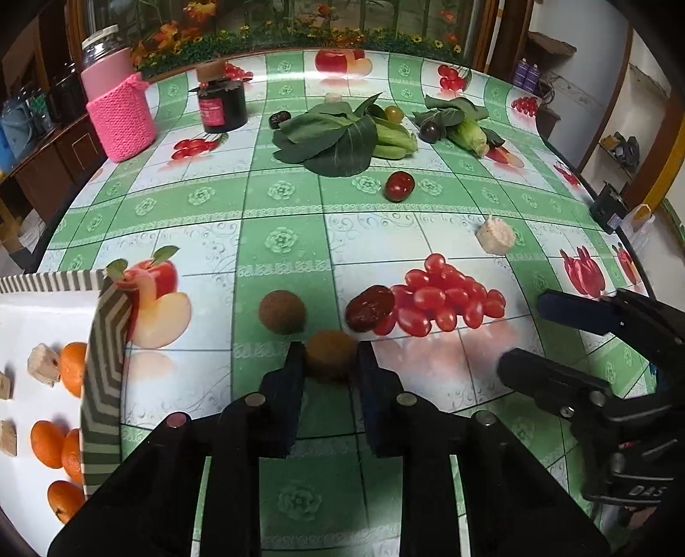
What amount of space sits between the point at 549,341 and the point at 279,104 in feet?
1.311

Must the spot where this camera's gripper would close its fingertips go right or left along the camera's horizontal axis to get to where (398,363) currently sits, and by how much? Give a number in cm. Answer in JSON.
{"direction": "right", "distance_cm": 3.5}

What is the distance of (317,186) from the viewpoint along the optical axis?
0.647 ft

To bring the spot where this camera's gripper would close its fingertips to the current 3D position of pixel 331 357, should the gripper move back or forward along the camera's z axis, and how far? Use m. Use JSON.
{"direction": "back", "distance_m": 0.023}

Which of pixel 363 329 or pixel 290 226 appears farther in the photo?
pixel 290 226

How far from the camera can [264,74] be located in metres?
0.310

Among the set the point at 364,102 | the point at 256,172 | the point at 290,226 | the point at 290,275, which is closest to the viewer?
the point at 290,275

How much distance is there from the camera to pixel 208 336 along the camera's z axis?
0.129 m

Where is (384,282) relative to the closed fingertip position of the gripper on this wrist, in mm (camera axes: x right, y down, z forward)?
(32, -34, 23)

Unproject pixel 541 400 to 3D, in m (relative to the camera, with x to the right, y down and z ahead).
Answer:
(0.083, 0.047, 0.071)

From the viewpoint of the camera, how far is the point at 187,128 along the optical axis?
0.271 metres

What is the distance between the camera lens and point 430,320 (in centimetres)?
14.1

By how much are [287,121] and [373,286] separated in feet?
0.584

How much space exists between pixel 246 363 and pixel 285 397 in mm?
51

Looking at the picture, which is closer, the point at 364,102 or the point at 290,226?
the point at 290,226

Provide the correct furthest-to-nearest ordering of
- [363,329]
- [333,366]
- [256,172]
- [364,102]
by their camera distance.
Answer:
1. [364,102]
2. [256,172]
3. [363,329]
4. [333,366]

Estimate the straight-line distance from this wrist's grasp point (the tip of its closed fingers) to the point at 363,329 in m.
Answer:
0.020

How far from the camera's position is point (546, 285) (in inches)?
6.27

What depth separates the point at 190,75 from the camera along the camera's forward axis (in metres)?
0.286

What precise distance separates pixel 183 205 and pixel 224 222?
47 mm

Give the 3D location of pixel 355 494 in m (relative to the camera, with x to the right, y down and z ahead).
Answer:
(0.011, 0.097, 0.091)

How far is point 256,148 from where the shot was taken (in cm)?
23.1

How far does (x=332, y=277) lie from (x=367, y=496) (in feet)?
0.392

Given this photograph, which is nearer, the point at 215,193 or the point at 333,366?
the point at 333,366

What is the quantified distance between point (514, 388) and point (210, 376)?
142 mm

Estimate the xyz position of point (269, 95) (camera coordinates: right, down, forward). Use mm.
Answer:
(-91, -277, 316)

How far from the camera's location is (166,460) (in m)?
0.046
